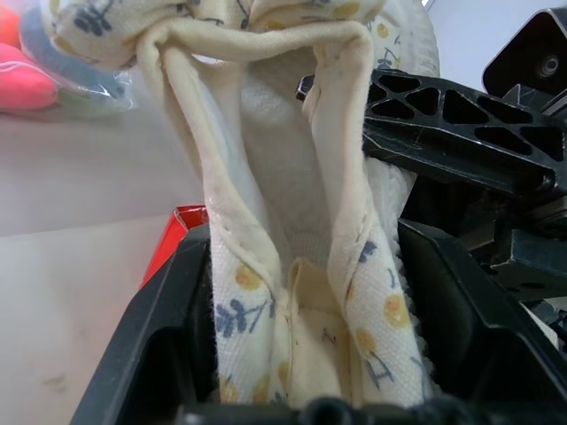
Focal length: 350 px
Can you tell me whether the point at 507,164 or the point at 122,106 is closer to the camera? Reply in plain English. Closer: the point at 507,164
Find the depth of the point at 200,89. Reply in plain English. The depth is 2.5 in.
Which one is farther, camera-wise: the point at 480,124 or the point at 174,69? Reply in plain English. That would be the point at 480,124.
